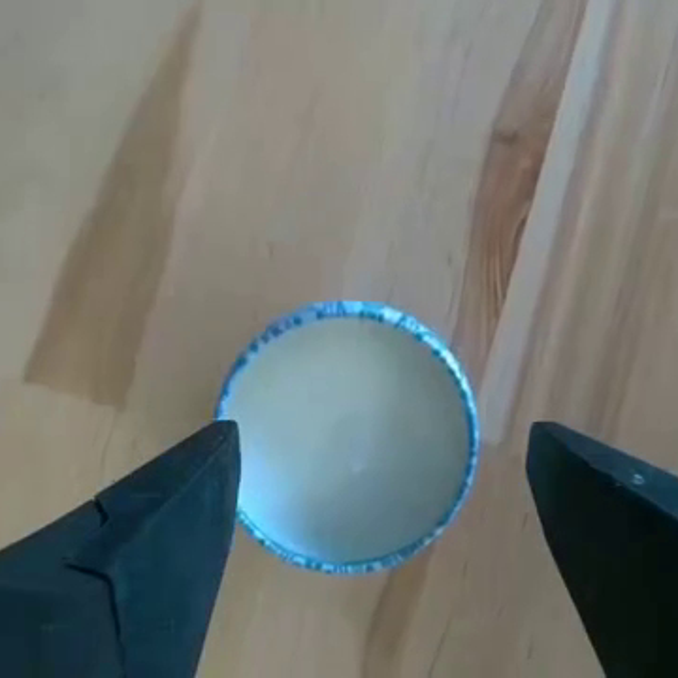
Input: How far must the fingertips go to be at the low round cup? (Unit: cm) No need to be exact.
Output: 3
